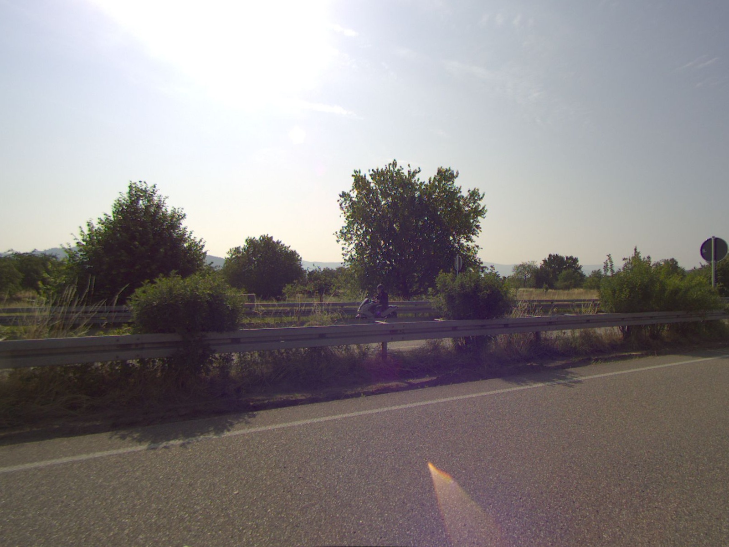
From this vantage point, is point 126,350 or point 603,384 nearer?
point 126,350

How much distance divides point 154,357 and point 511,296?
6.36 meters

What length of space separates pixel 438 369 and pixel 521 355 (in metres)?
2.18

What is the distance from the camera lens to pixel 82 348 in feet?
17.2

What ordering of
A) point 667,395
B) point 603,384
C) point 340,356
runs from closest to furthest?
point 667,395, point 603,384, point 340,356

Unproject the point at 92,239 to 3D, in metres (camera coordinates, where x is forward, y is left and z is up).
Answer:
(16.64, 10.06, 1.19)

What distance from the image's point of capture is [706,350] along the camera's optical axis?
31.5ft

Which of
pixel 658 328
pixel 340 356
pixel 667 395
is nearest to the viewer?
pixel 667 395

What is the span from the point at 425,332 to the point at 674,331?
879cm

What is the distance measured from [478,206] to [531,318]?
25.7m

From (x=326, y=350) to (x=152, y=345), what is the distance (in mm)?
2688

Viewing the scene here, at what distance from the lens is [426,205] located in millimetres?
31068

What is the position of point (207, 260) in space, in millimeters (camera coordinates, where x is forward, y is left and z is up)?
(18926, 6594, 523)

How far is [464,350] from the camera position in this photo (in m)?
8.46

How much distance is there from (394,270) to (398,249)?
1.48 meters

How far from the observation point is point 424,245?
3072cm

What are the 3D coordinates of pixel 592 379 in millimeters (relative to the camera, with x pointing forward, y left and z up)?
(6697, -3424, -1527)

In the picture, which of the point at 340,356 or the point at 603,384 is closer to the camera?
the point at 603,384

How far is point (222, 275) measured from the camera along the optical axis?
20.3ft

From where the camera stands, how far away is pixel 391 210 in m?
32.4

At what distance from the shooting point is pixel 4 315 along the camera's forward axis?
532 inches

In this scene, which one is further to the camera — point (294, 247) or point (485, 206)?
point (294, 247)

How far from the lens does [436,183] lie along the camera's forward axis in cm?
3244
